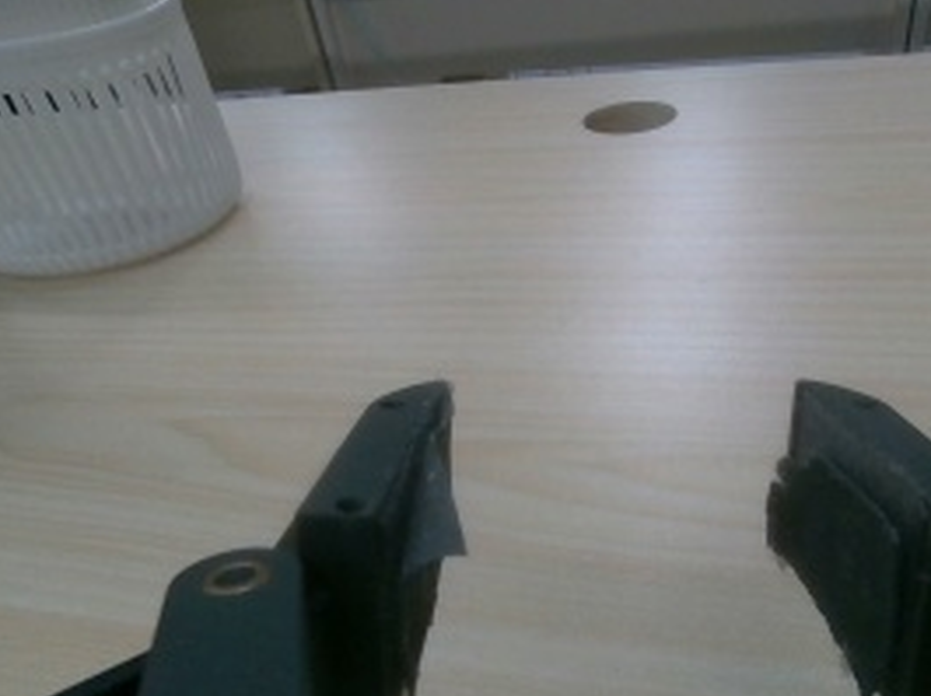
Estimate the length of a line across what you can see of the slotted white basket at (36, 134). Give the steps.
Actual size ≈ 9.7 cm
Edge pixels: (25, 40), (65, 271)
Apparent size = √((65 − 25)² + (271 − 40)²) = 234 px
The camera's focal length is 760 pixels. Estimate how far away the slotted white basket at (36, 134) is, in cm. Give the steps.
Distance from the camera = focal length × actual size ÷ apparent size = 760 × 9.7 ÷ 234 = 31.5 cm
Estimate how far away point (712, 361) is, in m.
0.24
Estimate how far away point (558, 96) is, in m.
0.46
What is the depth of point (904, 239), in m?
0.28
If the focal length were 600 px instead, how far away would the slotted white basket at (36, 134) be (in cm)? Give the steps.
Distance from the camera = focal length × actual size ÷ apparent size = 600 × 9.7 ÷ 234 = 24.9 cm
